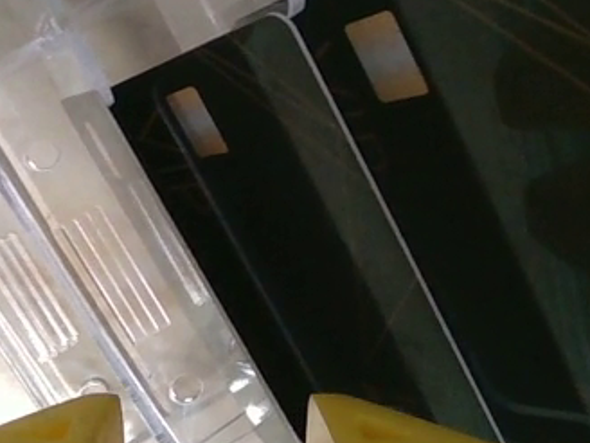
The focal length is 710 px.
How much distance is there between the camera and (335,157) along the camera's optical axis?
3.51 inches

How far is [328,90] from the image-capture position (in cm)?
8.5

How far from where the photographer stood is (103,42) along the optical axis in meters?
0.153

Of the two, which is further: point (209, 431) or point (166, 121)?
point (209, 431)

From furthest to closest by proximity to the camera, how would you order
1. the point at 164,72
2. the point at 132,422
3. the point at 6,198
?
the point at 132,422, the point at 6,198, the point at 164,72

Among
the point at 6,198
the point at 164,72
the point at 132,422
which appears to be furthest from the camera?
the point at 132,422

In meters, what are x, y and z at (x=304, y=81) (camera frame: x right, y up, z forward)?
(0.001, 0.017, 0.085)

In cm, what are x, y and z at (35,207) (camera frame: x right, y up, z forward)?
(-6.3, 0.3, 16.7)

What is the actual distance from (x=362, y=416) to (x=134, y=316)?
0.349 ft

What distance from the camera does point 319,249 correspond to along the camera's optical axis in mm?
102

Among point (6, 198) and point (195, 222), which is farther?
point (6, 198)

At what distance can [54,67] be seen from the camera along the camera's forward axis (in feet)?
0.526

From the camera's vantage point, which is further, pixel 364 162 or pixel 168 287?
pixel 168 287

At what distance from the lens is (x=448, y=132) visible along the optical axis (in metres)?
0.084

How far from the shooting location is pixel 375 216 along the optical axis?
0.300 ft

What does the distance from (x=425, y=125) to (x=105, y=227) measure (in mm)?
108

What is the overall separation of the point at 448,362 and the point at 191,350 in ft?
0.329

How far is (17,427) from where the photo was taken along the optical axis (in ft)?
0.260

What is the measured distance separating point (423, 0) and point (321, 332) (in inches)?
2.23

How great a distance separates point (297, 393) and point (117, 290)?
7.1 centimetres

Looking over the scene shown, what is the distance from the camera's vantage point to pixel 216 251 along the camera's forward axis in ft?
0.374

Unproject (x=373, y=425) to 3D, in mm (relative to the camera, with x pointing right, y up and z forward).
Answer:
(9, -23, 84)

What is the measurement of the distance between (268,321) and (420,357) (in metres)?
0.028
